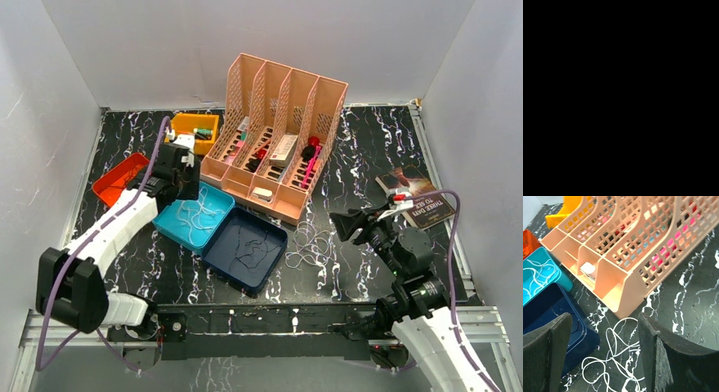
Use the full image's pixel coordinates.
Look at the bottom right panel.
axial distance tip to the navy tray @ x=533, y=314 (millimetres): 171
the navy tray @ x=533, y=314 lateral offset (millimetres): left: 191
